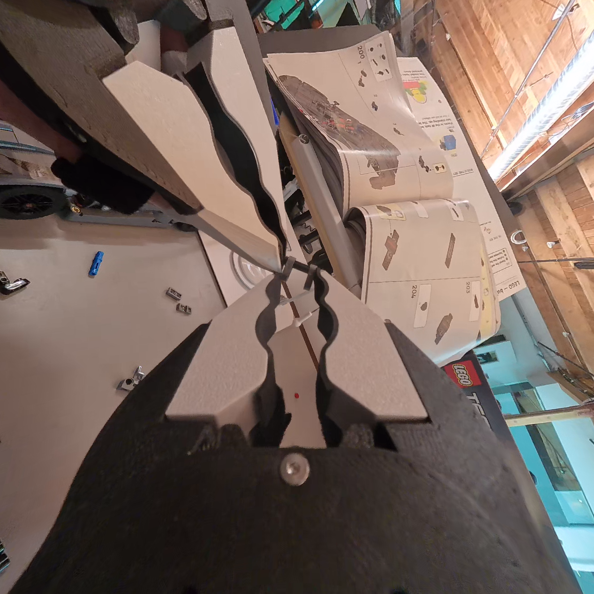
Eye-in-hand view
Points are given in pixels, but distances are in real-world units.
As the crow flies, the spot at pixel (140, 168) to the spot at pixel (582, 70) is 11.6 ft.
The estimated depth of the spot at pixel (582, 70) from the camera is 6.6 ft.
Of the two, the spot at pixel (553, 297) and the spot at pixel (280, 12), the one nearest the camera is the spot at pixel (280, 12).
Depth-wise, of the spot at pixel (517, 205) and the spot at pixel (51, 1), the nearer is the spot at pixel (51, 1).
